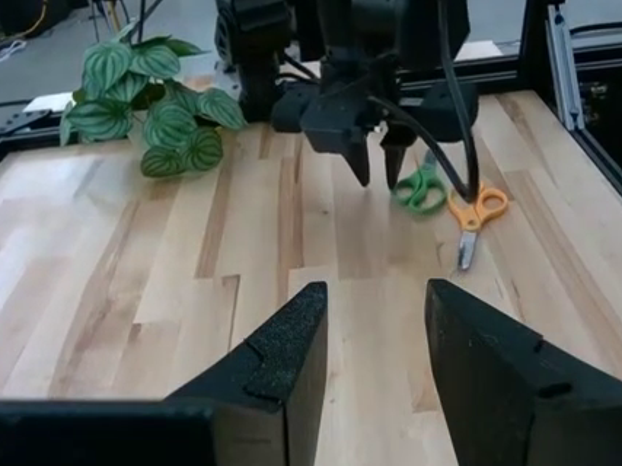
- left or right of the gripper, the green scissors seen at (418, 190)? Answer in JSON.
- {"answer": "right"}
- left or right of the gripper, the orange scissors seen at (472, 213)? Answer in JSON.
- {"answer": "right"}
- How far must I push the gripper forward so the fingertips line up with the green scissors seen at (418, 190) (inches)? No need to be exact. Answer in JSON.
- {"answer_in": 14}
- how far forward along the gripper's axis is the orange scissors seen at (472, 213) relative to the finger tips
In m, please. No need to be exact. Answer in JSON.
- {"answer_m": 0.32}
